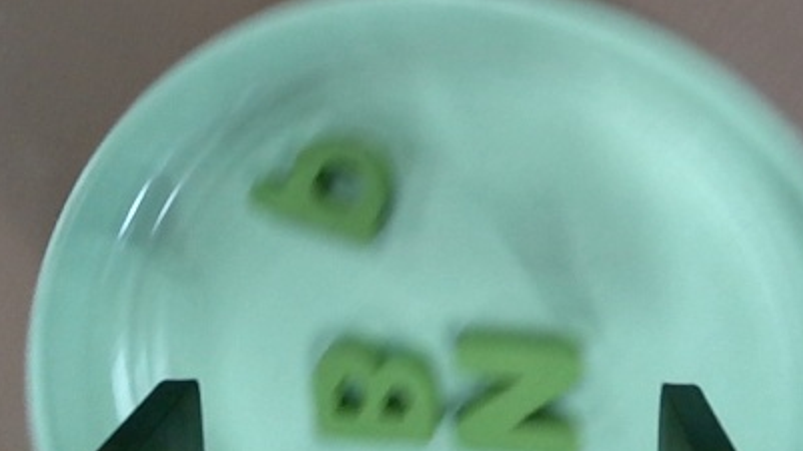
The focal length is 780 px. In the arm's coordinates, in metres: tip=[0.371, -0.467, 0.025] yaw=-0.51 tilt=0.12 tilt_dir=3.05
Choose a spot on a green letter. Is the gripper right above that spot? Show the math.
Green letter: at (527, 367)
Spot straight below the gripper: (450, 371)
Error right in the picture ≈ 0.020 m
Error up in the picture ≈ 0.005 m
Picture right, in the arm's axes = (cos(yaw), sin(yaw)) = (cos(-0.51), sin(-0.51)) = (0.873, -0.488)
Picture up, in the arm's axes = (-sin(yaw), cos(yaw)) = (0.488, 0.873)
Move = error right * picture right + error up * picture up = 0.020 * (0.873, -0.488) + 0.005 * (0.488, 0.873) = (0.020, -0.005) m
Goal = tip + move = (0.371, -0.467) + (0.020, -0.005) = (0.391, -0.472) m
Length of the move = sqrt(0.020^2 + (-0.005)^2) = 0.021 m
Lined up (within 0.02 m)? 0.021 >= 0.02, so no
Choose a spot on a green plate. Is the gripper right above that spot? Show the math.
Green plate: at (599, 197)
Spot straight below the gripper: (450, 371)
Error right in the picture ≈ 0.037 m
Error up in the picture ≈ 0.045 m
Picture right, in the arm's axes = (cos(yaw), sin(yaw)) = (cos(-0.51), sin(-0.51)) = (0.873, -0.488)
Picture up, in the arm's axes = (-sin(yaw), cos(yaw)) = (0.488, 0.873)
Move = error right * picture right + error up * picture up = 0.037 * (0.873, -0.488) + 0.045 * (0.488, 0.873) = (0.054, 0.021) m
Goal = tip + move = (0.371, -0.467) + (0.054, 0.021) = (0.425, -0.446) m
Length of the move = sqrt(0.054^2 + 0.021^2) = 0.058 m
Lined up (within 0.02 m)? 0.058 >= 0.02, so no
